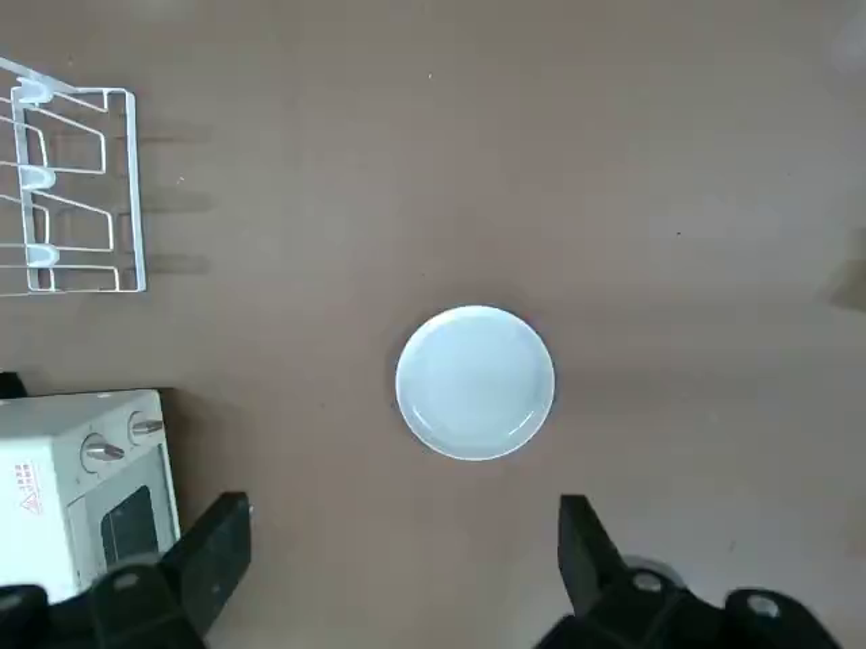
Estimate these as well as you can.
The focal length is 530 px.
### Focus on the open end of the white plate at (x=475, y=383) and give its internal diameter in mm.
approx. 168 millimetres

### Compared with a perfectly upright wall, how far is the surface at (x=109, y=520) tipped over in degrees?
approx. 2 degrees

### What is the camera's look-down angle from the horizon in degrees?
approx. 83 degrees

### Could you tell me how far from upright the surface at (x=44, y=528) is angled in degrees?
approx. 87 degrees

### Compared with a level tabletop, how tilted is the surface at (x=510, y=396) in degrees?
approx. 2 degrees

